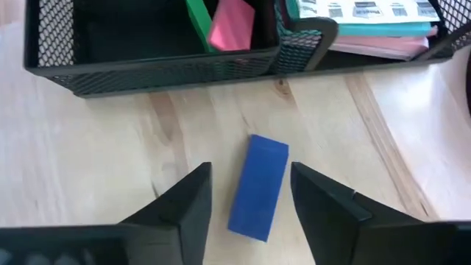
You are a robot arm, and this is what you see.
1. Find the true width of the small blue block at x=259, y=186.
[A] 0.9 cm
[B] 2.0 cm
B
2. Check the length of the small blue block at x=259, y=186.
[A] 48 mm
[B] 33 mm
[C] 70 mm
A
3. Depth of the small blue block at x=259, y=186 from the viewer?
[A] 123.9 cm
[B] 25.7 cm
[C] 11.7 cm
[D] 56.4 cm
C
